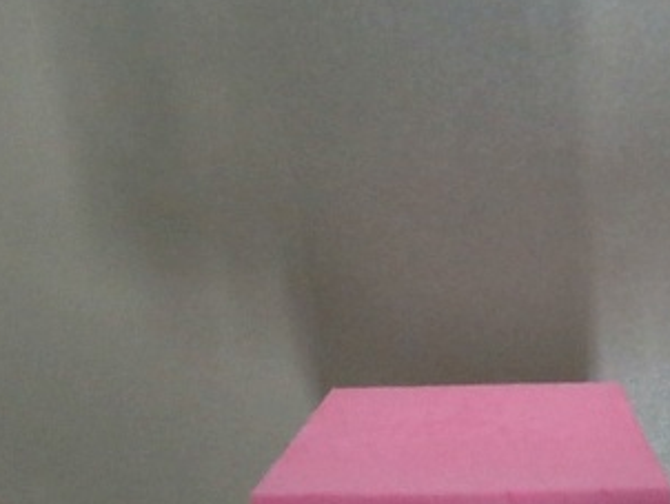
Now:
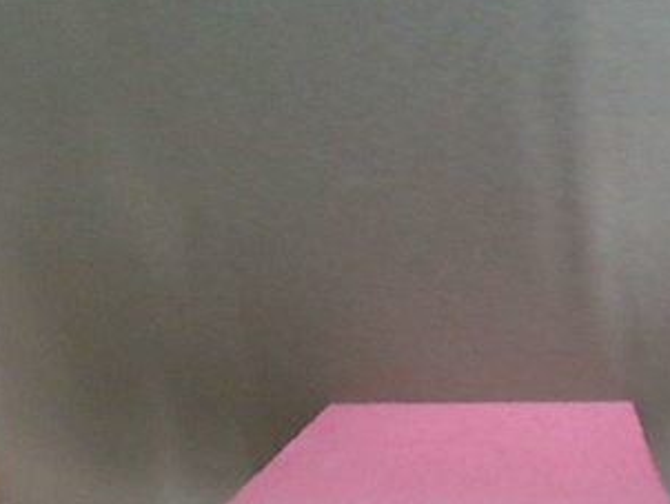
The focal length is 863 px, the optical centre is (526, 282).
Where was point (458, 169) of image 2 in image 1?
out of view
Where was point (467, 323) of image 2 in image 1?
out of view
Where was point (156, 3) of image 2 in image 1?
out of view
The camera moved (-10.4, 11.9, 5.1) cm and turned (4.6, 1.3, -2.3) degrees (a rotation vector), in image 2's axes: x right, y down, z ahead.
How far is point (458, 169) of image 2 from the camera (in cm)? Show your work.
Same point in image 1: out of view, so can't triangulate
Depth by eye ~ 16.2 cm
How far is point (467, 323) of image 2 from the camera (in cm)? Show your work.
Same point in image 1: out of view, so can't triangulate
Depth by eye ~ 16.5 cm
